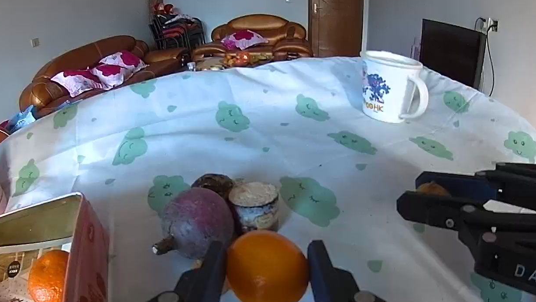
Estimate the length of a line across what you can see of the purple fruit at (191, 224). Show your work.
Physical span ≈ 4.2 cm
Endpoints: (170, 235), (229, 207)
Apparent span = √((229 − 170)² + (235 − 207)²) = 65 px
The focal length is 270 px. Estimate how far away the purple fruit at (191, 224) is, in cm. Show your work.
Depth = focal length × physical span ÷ apparent span = 270 × 4.2 ÷ 65 = 17.4 cm
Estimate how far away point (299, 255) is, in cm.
11.1
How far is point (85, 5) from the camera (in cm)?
213.4
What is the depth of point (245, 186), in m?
0.198
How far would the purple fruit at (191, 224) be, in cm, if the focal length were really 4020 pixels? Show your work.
Depth = focal length × physical span ÷ apparent span = 4020 × 4.2 ÷ 65 = 259.8 cm
